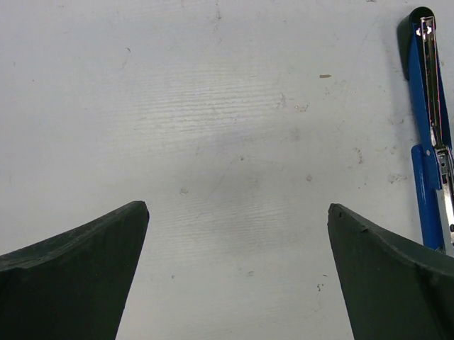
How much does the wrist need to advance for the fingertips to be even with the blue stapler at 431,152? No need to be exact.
6 inches.

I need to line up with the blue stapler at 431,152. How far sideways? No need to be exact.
Right: 8 inches.

